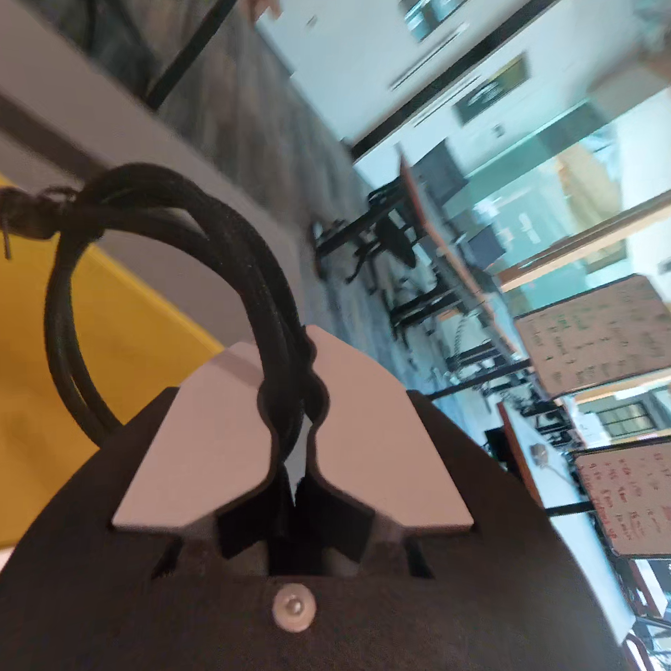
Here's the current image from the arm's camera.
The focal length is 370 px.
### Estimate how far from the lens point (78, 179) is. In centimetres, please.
31.4

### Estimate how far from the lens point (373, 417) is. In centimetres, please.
8.7

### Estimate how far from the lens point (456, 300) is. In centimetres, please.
318.2

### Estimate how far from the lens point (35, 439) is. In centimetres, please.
19.8

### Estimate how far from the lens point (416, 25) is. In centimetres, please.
396.6

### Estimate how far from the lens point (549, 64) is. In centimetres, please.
445.8

